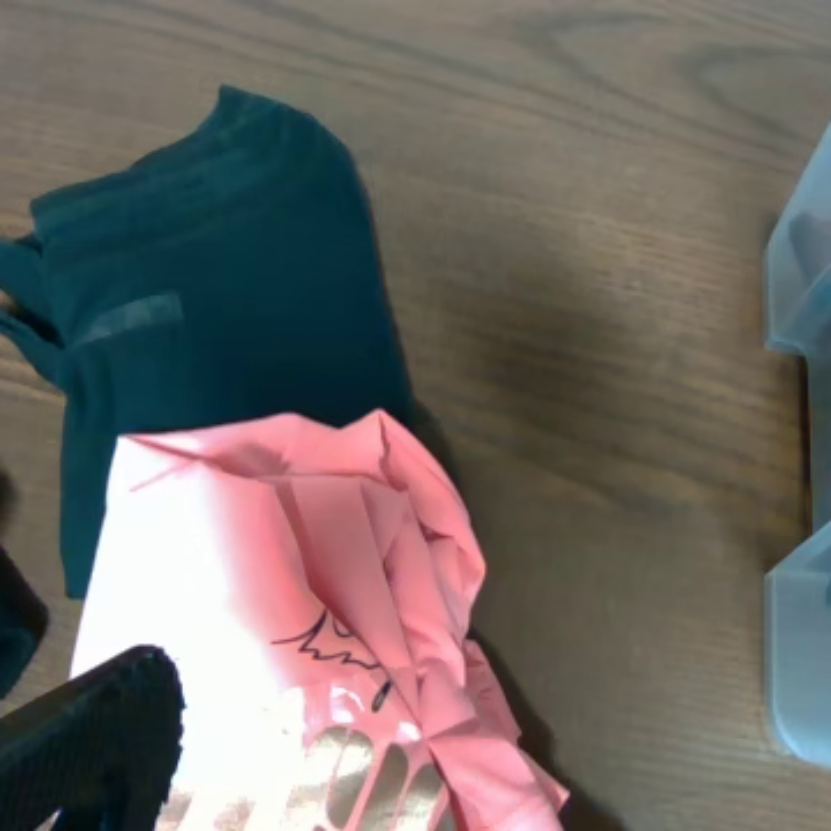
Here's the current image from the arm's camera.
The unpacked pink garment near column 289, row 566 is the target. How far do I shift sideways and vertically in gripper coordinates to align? left: 65 mm / down: 58 mm
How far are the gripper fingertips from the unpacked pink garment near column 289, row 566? approx. 133 mm
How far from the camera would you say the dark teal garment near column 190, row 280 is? approx. 281 mm
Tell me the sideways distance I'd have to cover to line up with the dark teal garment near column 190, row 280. left: 125 mm
